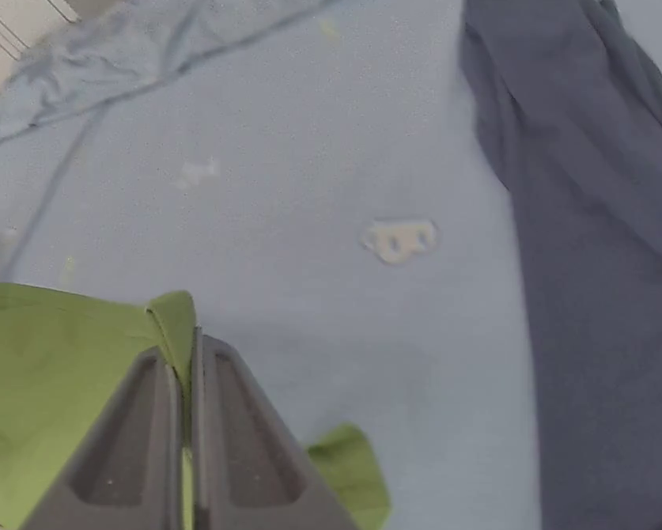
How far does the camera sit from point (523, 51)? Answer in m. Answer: 0.273 m
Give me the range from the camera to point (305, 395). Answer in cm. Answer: 27.3 cm
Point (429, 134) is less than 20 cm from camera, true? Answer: No
